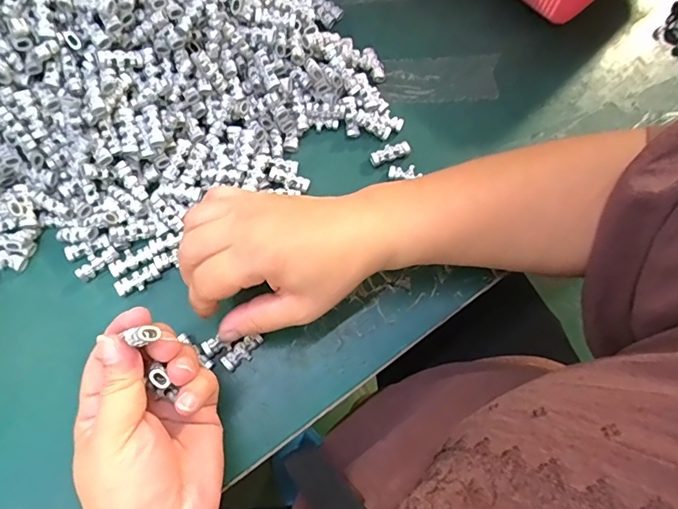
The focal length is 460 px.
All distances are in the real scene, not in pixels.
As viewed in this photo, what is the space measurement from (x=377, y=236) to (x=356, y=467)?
0.572 ft

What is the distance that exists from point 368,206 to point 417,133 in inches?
4.77

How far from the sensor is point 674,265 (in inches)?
10.18

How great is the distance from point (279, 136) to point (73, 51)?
0.151 m

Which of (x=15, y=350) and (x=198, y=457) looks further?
(x=15, y=350)

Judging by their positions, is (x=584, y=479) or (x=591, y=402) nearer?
(x=584, y=479)

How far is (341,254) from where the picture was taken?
0.838ft

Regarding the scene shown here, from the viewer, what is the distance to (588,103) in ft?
1.282

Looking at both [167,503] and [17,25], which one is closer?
[167,503]

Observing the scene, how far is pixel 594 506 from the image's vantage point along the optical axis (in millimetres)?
187

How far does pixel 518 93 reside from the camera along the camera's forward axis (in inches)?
15.42

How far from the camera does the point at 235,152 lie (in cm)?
33.6

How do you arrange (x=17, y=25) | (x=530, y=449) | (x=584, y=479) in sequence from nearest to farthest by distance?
(x=584, y=479) < (x=530, y=449) < (x=17, y=25)

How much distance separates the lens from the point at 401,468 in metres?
0.313

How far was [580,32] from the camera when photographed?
1.350 feet

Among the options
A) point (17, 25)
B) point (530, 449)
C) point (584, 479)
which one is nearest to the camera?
point (584, 479)

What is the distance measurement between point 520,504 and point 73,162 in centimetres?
32.6

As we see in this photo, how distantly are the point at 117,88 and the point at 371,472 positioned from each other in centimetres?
31.7

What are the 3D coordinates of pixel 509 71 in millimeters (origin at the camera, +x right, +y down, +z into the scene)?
(141, -153, 397)

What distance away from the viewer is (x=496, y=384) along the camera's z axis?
1.147 feet

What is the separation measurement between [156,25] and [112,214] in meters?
0.132

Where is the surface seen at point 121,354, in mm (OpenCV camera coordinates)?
(-109, 50, 224)

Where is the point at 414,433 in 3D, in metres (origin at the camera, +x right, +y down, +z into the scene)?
(0.052, 0.125, 0.328)
